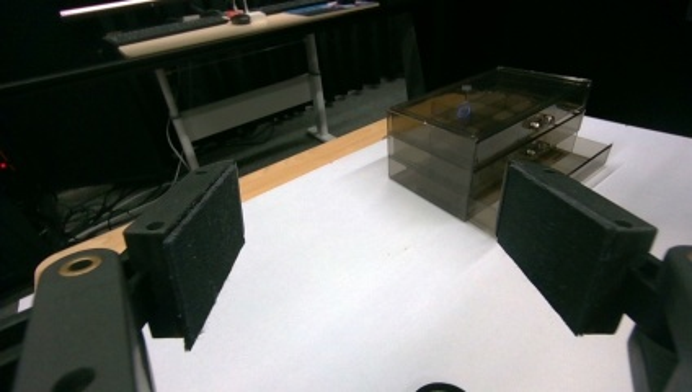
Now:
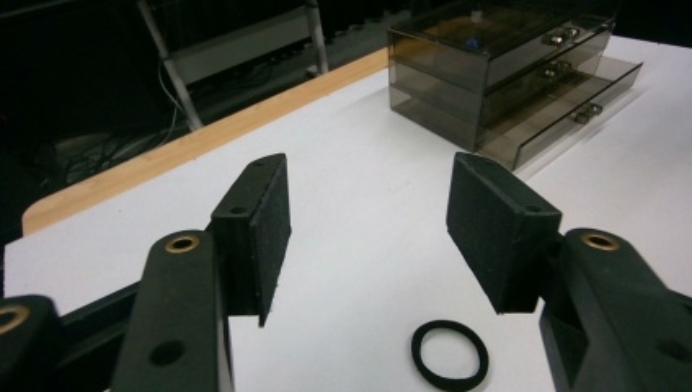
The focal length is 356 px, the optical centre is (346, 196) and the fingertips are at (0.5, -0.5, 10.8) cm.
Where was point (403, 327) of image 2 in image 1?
[400, 388]
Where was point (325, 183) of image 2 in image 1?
[328, 246]
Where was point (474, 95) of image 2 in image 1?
[464, 171]
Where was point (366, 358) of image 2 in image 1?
out of view
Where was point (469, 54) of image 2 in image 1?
[459, 136]
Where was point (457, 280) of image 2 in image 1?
[456, 344]
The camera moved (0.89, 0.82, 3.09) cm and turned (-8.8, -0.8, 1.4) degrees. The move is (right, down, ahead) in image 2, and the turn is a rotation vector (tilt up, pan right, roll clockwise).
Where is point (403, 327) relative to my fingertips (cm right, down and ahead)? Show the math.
Same point in image 1: (400, 388)
Lens distortion: small
With the camera's turn undone = (400, 388) rotated by (8.8, 0.8, -1.4) degrees = (405, 321)
Disparity in y = 321 - 327 = -6 px, too small to triangulate
Estimated depth ≈ 24.4 cm
Right of the camera = (x - centre x) * depth / focal length = (403 - 346) * 24.4 / 356 = 3.9 cm
Down from the camera = (y - centre y) * depth / focal length = (327 - 196) * 24.4 / 356 = 9.0 cm
From the fingertips = (right, down, depth) - fingertips = (3.9, 9.0, 24.4) - (0.5, -0.5, 10.8) = (3.4, 9.5, 13.6) cm
Would closing now pinch that exact spot? no
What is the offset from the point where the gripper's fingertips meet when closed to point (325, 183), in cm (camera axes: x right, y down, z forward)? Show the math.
Same point in image 1: (328, 246)
Lens distortion: small
With the camera's turn undone = (328, 246) rotated by (8.8, 0.8, -1.4) degrees = (334, 191)
Disparity in x = 334 - 325 = 9 px, too small to triangulate
Estimated depth ≈ 36.6 cm
Right of the camera = (x - centre x) * depth / focal length = (325 - 346) * 36.6 / 356 = -2.2 cm
Down from the camera = (y - centre y) * depth / focal length = (183 - 196) * 36.6 / 356 = -1.3 cm
From the fingertips = (right, down, depth) - fingertips = (-2.2, -1.3, 36.6) - (0.5, -0.5, 10.8) = (-2.7, -0.8, 25.8) cm
Would closing now pinch that exact spot? no
